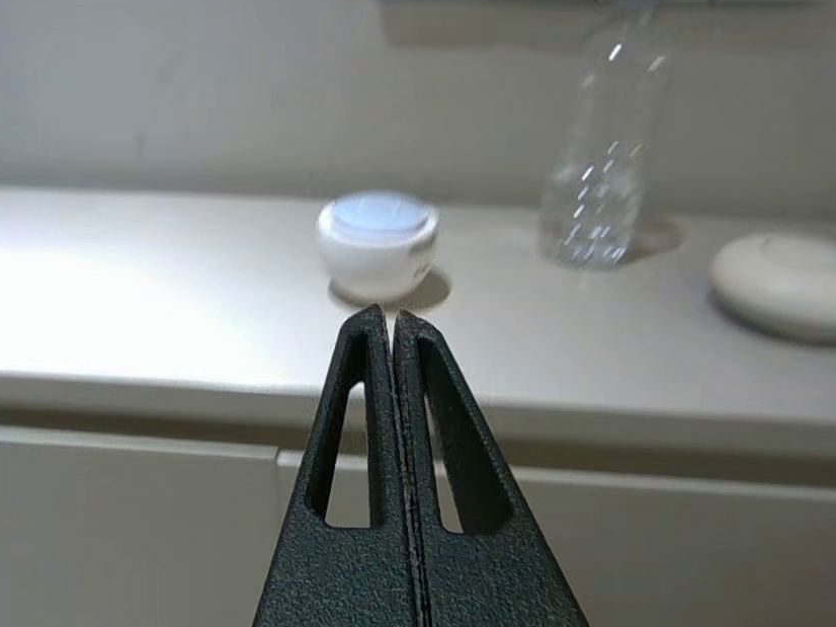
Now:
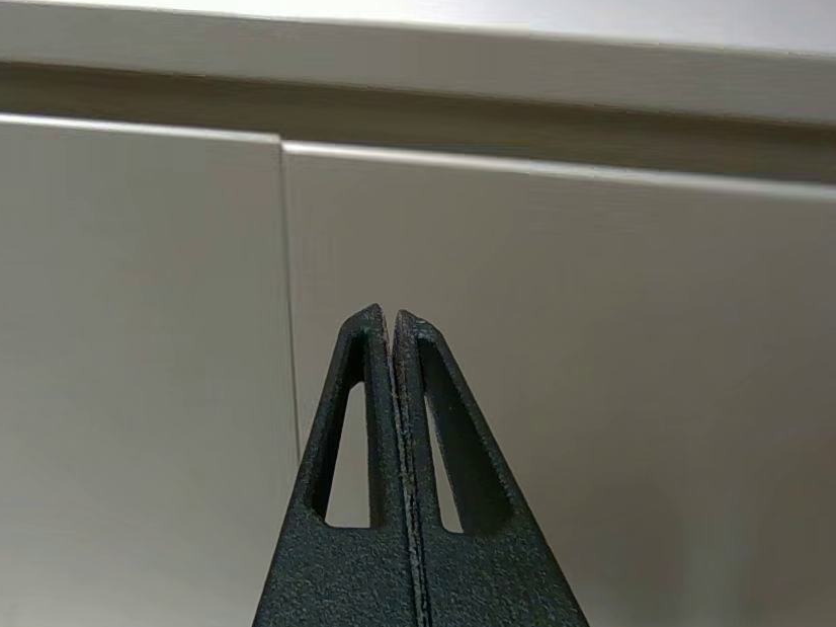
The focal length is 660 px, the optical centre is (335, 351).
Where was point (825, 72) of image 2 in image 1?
[631, 422]
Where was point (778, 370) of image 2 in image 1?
[664, 605]
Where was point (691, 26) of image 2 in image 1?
[545, 393]
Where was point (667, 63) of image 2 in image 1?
[531, 418]
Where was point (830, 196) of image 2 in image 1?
[658, 491]
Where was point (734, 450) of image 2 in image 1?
out of view
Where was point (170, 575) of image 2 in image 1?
out of view
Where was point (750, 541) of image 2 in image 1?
out of view
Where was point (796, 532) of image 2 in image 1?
out of view
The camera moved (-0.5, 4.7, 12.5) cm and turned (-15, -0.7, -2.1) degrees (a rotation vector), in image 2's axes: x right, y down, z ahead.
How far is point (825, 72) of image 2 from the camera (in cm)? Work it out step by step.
Match in image 1: (631, 422)
Lens distortion: small
Corrected for the turn = (631, 422) rotated by (15, 0.7, 2.1) degrees = (642, 259)
Shift in y = 259 - 72 = 187 px
Pixels from centre = 259 - 351 = -92 px
Depth = (focal length · move down - pixels from centre · move ahead) / shift = (660 · 4.7 - (-92) · 12.5) / 187 = (3102 - (-1150)) / 187 = 4252 / 187 = 22.7 cm
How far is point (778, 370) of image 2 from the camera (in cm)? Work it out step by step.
Match in image 1: (664, 605)
Lens distortion: small
Corrected for the turn = (664, 605) rotated by (15, 0.7, 2.1) degrees = (647, 433)
Shift in x = 647 - 778 = -131 px
Pixels from centre = 647 - 335 = 312 px
Depth = (focal length · move right - pixels from centre · move ahead) / shift = (660 · (-0.5) - 312 · 12.5) / (-131) = (-330 - 3900) / (-131) = -4230 / (-131) = 32.3 cm
